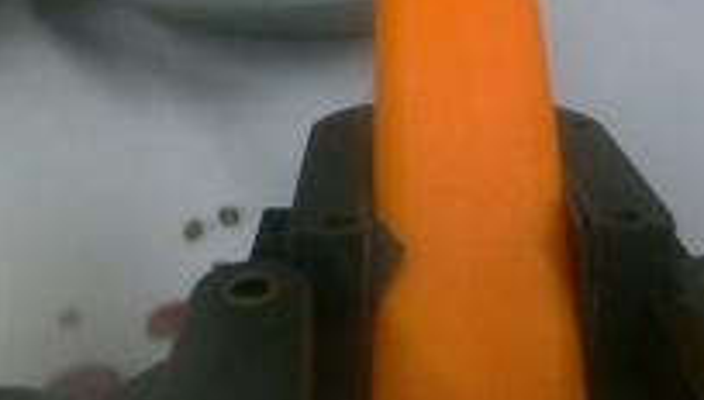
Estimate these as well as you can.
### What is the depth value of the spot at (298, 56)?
The estimated depth of the spot at (298, 56) from the camera is 24.1 centimetres.

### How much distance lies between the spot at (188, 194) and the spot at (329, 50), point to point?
The real-world distance between the spot at (188, 194) and the spot at (329, 50) is approximately 6.8 centimetres.

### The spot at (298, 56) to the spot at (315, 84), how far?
Going straight from the spot at (298, 56) to the spot at (315, 84) covers 1.3 centimetres.

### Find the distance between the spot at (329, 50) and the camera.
The distance between the lens and the spot at (329, 50) is 24.3 centimetres.

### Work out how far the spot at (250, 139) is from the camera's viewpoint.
The scene depth at the spot at (250, 139) is 22.4 centimetres.

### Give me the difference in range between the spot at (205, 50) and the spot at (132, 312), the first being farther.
The camera's distance to the spot at (205, 50) is greater than its distance to the spot at (132, 312) by 4.9 centimetres.

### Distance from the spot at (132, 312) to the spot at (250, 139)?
In the real scene, the spot at (250, 139) and the spot at (132, 312) are separated by 6.0 centimetres, point to point.

